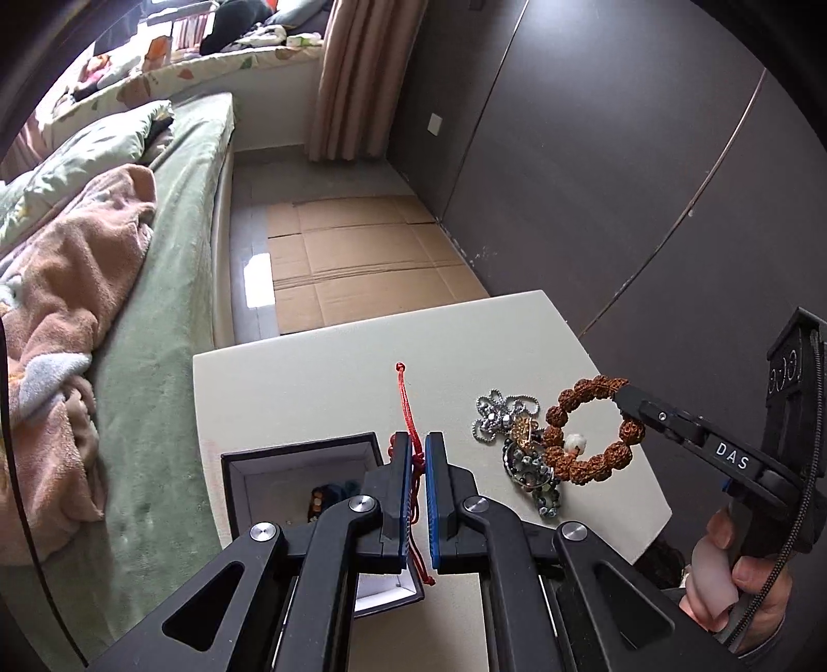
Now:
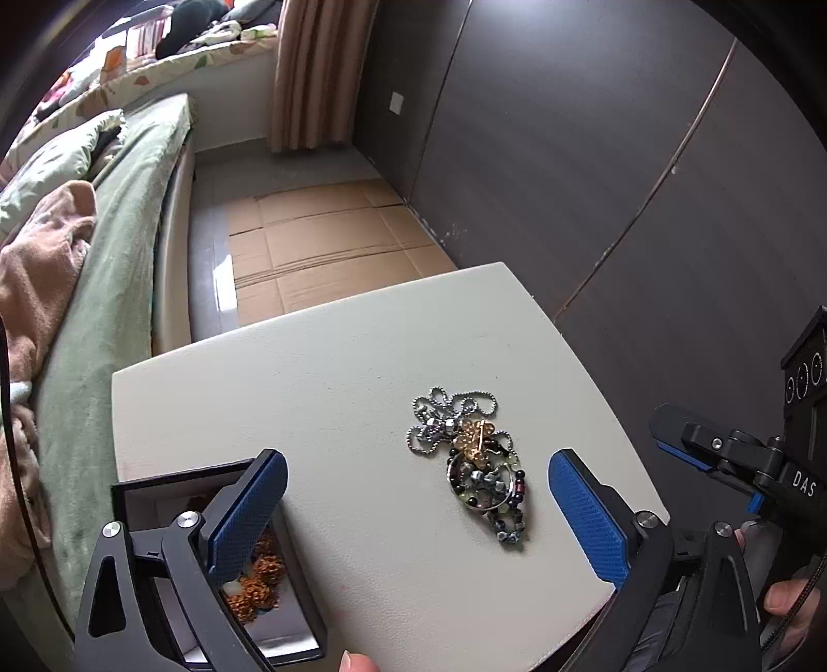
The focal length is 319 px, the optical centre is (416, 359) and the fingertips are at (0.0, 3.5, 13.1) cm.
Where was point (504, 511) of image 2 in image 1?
[546, 490]
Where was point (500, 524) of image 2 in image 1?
[542, 501]
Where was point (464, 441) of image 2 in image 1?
[517, 433]
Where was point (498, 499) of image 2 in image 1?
[540, 480]
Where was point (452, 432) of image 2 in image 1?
[507, 425]
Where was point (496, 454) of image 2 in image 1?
[539, 445]
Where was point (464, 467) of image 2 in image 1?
[517, 453]
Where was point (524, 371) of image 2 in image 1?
[560, 382]
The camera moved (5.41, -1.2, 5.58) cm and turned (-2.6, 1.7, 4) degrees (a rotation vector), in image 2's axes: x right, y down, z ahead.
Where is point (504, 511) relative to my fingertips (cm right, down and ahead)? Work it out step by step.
In image 1: (546, 490)
Lens distortion: significant, but it mostly cancels in the depth
Corrected for the turn = (546, 490) rotated by (2.6, -1.7, -4) degrees = (541, 463)
Shift in y = 463 - 511 = -48 px
Pixels from centre = 463 - 359 = 104 px
Depth = (focal length * move down - pixels from centre * move ahead) / shift = (319 * (-1.2) - 104 * 5.58) / (-48) = (-382.8 - 580.32) / (-48) = -963.12 / (-48) = 20.1 cm
Right of the camera: about 6.3 cm
Down from the camera: about 10.7 cm
From the fingertips = (right, down, depth) - fingertips = (6.3, 10.7, 20.1) - (0.0, 3.5, 13.1) = (6.3, 7.2, 7.0) cm
Would closing now pinch that exact spot? no
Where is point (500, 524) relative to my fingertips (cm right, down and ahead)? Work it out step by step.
In image 1: (542, 501)
Lens distortion: significant, but it mostly cancels in the depth
Corrected for the turn = (542, 501) rotated by (2.6, -1.7, -4) degrees = (538, 474)
Shift in y = 474 - 524 = -50 px
Pixels from centre = 474 - 359 = 115 px
Depth = (focal length * move down - pixels from centre * move ahead) / shift = (319 * (-1.2) - 115 * 5.58) / (-50) = (-382.8 - 641.7) / (-50) = -1024.5 / (-50) = 20.5 cm
Right of the camera: about 6.1 cm
Down from the camera: about 12.1 cm
From the fingertips = (right, down, depth) - fingertips = (6.1, 12.1, 20.5) - (0.0, 3.5, 13.1) = (6.1, 8.6, 7.4) cm
Would closing now pinch that exact spot? no
